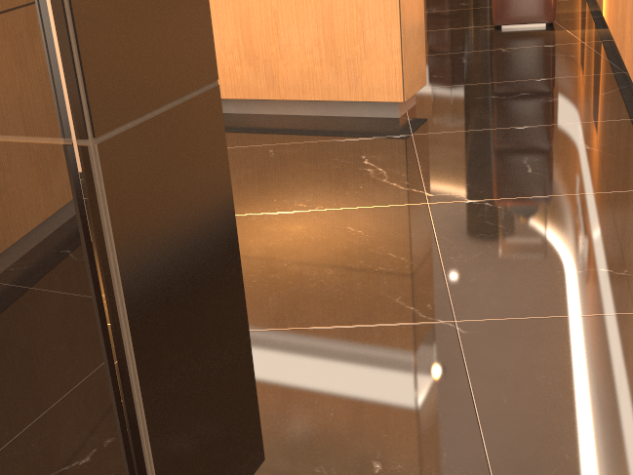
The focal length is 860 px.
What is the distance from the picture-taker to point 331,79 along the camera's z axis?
4.80 metres

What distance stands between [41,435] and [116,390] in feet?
0.78

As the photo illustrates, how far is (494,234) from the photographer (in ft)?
10.5

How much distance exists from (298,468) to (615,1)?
4.54m

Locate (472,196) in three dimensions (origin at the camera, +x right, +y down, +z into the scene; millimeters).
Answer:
(638, -169, 3585)

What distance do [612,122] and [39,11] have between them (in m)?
3.68

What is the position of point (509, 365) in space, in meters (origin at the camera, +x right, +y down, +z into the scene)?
(0.52, 0.34, 2.38)

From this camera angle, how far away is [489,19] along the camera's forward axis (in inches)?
293

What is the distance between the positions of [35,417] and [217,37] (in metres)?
4.02

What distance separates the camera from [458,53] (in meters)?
6.27

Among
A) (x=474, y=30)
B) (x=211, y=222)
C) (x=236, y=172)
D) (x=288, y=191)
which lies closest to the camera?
(x=211, y=222)

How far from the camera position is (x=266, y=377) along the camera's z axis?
241 cm

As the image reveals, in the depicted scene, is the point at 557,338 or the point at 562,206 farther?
the point at 562,206

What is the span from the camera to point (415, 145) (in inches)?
169

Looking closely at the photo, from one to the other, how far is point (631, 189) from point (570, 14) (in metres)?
4.28

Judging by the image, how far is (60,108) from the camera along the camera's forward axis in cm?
128

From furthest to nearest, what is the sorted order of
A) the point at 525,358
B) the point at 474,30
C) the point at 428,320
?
1. the point at 474,30
2. the point at 428,320
3. the point at 525,358

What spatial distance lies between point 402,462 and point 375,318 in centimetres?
71

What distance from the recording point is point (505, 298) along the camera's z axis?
2740 mm

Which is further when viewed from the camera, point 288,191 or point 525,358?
point 288,191

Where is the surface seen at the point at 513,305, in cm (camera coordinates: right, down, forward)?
(60, 21, 269)

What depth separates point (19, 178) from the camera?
117 cm

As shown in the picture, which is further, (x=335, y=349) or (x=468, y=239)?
(x=468, y=239)
